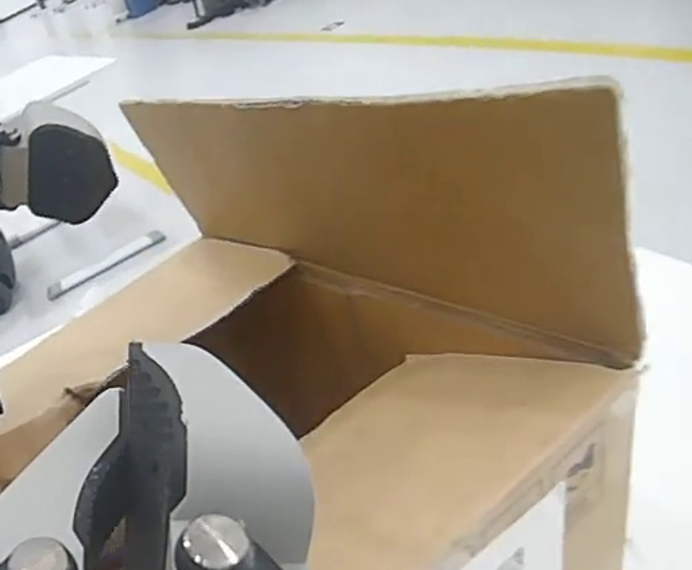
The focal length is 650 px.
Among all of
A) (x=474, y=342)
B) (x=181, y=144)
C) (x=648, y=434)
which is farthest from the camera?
(x=648, y=434)

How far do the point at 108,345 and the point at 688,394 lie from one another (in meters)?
0.381

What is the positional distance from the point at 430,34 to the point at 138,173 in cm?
150.7

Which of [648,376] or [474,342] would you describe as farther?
[648,376]

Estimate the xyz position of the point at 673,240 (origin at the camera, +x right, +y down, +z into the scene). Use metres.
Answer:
(0.695, -0.084, 1.684)

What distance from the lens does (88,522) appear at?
0.283 ft

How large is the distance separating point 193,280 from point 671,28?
2.695 metres

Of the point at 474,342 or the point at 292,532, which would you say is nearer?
the point at 292,532

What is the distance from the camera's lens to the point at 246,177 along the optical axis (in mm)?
376

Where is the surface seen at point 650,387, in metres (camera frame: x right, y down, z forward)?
(0.200, 0.072, 0.500)

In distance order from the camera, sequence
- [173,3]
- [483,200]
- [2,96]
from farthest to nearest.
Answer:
[173,3]
[2,96]
[483,200]

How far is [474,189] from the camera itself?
278mm

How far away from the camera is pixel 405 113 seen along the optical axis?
26.7cm

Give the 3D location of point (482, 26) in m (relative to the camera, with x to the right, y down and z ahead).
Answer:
(0.559, -1.118, 3.318)

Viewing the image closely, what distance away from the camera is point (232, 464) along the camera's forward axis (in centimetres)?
9.2

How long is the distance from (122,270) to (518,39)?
1877mm

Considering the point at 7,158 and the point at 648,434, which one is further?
the point at 648,434

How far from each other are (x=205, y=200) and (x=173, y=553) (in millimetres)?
365

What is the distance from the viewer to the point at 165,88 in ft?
13.696

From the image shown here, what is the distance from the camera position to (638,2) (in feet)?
9.832

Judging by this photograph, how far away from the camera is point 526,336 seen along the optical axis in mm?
320

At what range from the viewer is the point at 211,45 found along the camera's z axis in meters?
4.723

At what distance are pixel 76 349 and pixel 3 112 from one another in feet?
6.055
